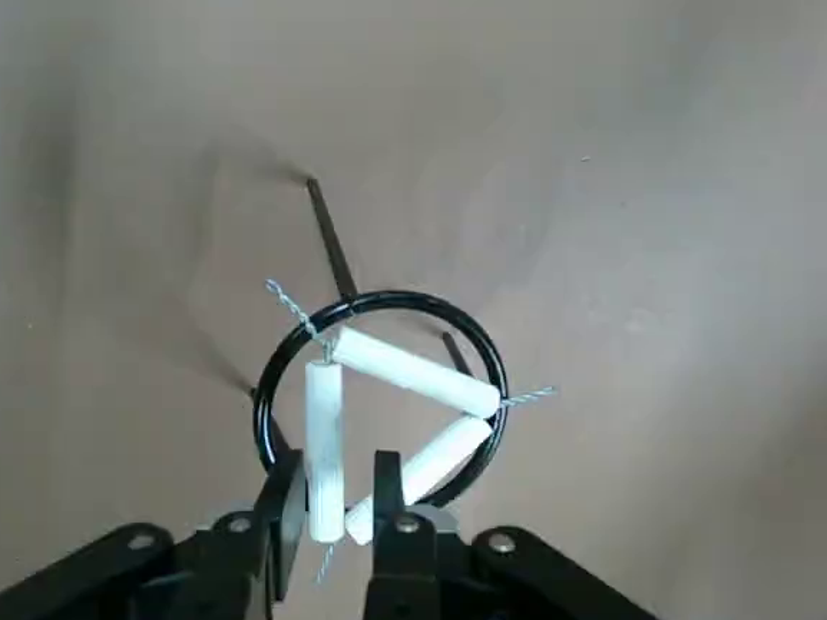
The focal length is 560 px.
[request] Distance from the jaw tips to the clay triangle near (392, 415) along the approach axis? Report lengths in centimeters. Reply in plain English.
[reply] Depth-wise, along the approach, the clay triangle near (392, 415) lies in front of the fingers by 16.0 centimeters.
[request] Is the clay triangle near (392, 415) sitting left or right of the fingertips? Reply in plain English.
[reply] To bring the tool in line with the clay triangle near (392, 415), nudge it right.
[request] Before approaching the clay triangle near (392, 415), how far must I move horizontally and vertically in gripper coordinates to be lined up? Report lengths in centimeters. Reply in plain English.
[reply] Aligning the claw with the clay triangle near (392, 415) in the end effector's frame takes 1.8 centimeters to the right and 3.5 centimeters down.
